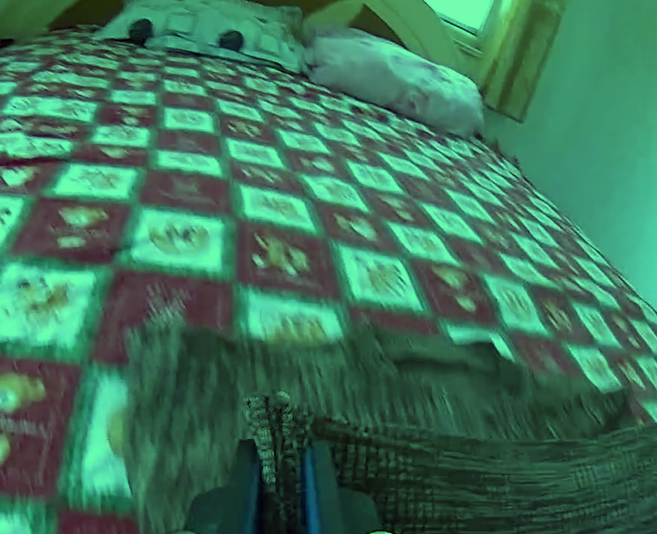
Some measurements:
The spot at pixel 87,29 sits 1.230 metres from the camera.
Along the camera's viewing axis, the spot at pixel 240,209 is 0.441 metres out.
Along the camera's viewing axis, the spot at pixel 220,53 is 1.196 metres out.
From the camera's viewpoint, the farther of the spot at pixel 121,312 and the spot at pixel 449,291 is the spot at pixel 449,291.
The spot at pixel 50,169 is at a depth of 0.406 metres.
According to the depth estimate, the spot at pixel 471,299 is 0.466 metres from the camera.
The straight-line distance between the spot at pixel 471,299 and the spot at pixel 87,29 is 1.459 metres.
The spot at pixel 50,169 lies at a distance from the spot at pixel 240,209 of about 0.206 metres.
